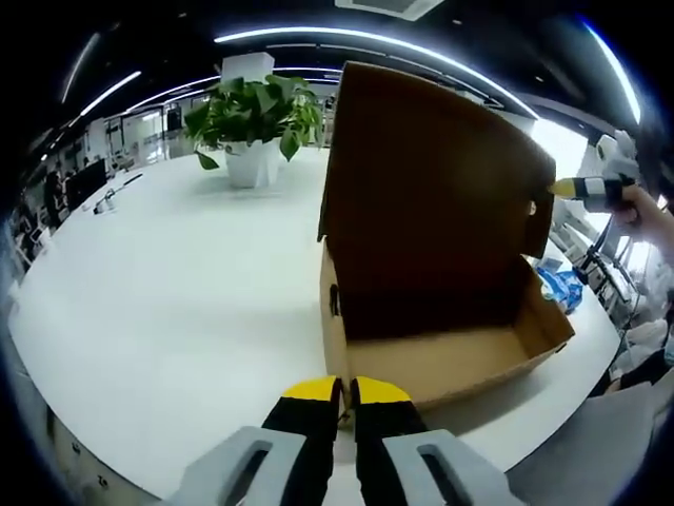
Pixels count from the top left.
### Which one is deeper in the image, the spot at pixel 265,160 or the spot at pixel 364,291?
Farther: the spot at pixel 265,160

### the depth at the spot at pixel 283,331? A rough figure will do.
About 23 cm from the camera.

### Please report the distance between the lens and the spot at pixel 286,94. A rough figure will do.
It's about 32 cm away.

